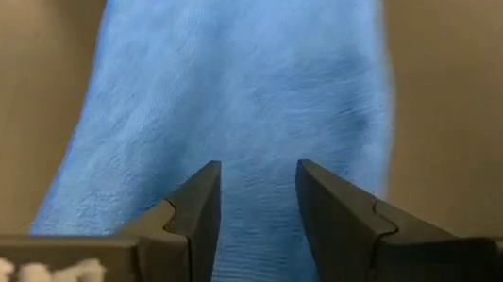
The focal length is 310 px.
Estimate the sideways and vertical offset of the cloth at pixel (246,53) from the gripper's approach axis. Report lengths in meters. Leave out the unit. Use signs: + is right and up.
[-0.002, 0.035]
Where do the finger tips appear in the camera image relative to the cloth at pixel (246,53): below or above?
below
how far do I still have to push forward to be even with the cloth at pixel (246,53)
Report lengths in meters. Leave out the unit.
0.051
